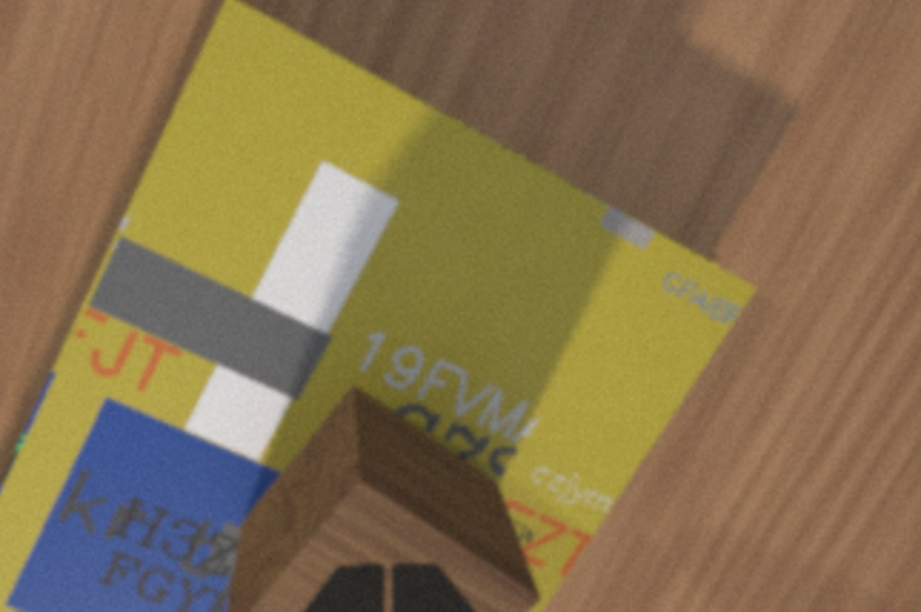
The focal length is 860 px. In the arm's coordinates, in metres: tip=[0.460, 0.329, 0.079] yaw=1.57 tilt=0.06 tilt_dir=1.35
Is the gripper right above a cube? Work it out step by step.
Cube: at (373, 513)
Spot straight below the gripper: (364, 365)
Gap right in the picture ~ 0.000 m
Gap up in the picture ~ -0.011 m
Picture right, in the arm's axes = (cos(yaw), sin(yaw)) = (cos(1.57), sin(1.57)) = (0.001, 1.000)
Picture up, in the arm's axes = (-sin(yaw), cos(yaw)) = (-1.000, 0.001)
Move = gap right * picture right + gap up * picture up = 0.000 * (0.001, 1.000) + (-0.011) * (-1.000, 0.001) = (0.011, 0.000) m
New position = tip + move = (0.460, 0.329) + (0.011, 0.000) = (0.471, 0.329) m
Distance to move = sqrt(0.011**2 + 0.000**2) = 0.011 m
Lined up (within 0.02 m)? 0.011 < 0.02, so yes
